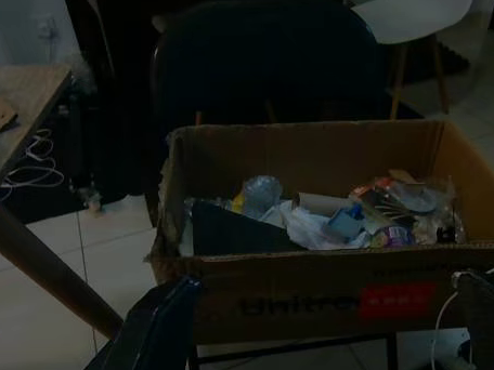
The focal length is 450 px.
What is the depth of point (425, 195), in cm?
70.3
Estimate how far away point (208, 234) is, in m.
0.60
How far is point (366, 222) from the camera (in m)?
0.70
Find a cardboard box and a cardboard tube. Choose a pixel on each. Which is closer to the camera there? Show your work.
Cardboard box: at (364, 291), depth ≈ 54.3 cm
Cardboard tube: at (321, 205), depth ≈ 71.8 cm
Depths: 54.3 < 71.8
Closer: cardboard box
